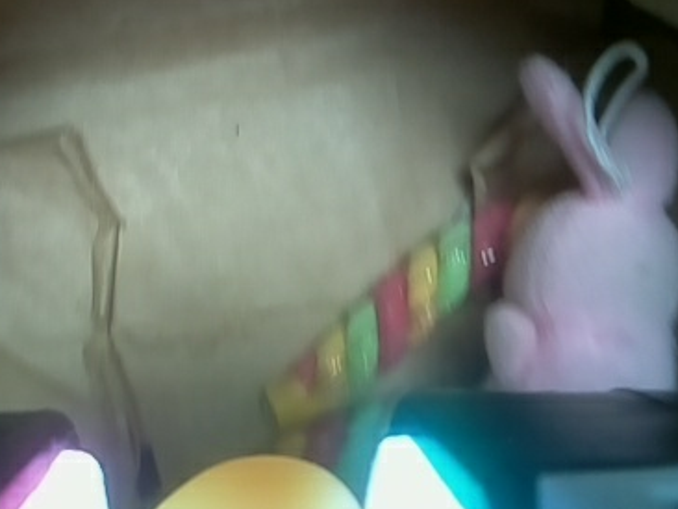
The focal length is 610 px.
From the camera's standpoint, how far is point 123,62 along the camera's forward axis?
0.152 m

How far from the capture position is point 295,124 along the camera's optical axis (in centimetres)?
16.6

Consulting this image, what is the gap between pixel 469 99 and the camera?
17.5 cm

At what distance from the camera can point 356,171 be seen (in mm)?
170

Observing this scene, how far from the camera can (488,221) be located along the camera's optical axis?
0.171 meters

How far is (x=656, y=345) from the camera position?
14.3 cm

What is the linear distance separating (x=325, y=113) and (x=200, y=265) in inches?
2.09

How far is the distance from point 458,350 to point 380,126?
0.063m

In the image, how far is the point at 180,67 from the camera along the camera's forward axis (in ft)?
0.513

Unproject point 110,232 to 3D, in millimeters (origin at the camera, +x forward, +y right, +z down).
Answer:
(154, -59, -6)

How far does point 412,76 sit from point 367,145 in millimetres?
22

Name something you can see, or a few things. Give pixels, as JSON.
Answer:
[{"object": "pink plush bunny", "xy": [591, 252]}, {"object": "red-green-yellow striped rope toy", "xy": [399, 319]}]

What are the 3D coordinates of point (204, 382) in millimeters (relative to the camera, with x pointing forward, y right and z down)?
(161, -35, 34)

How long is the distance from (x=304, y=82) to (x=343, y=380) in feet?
0.264

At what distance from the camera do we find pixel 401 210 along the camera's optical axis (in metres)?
0.172
